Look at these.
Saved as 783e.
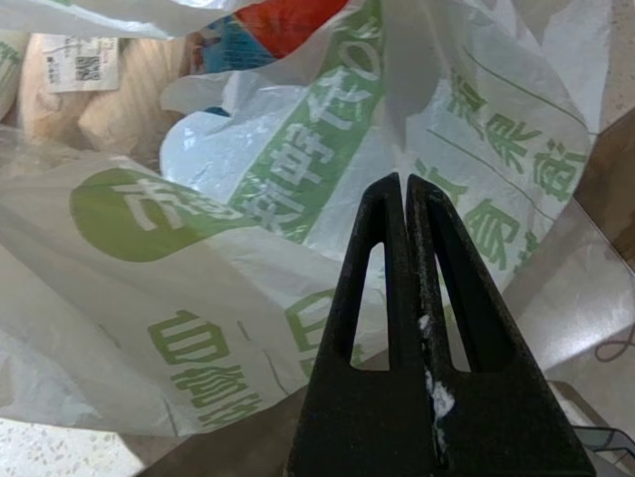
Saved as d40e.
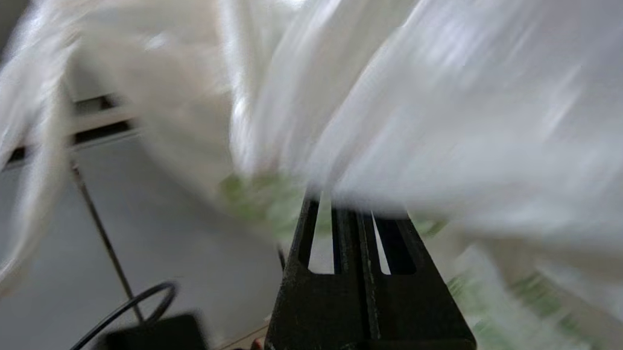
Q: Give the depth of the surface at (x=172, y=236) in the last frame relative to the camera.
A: I'd say 86.2 centimeters.
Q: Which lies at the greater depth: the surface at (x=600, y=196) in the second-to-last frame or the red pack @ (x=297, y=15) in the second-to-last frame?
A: It would be the surface at (x=600, y=196) in the second-to-last frame.
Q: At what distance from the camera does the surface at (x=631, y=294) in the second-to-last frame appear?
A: About 113.2 centimeters from the camera.
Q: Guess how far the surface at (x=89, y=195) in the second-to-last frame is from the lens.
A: Around 17.2 centimeters.
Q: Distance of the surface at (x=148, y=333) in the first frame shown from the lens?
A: 19.6 centimeters, roughly.
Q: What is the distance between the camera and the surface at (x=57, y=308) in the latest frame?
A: That's 77.9 centimeters.
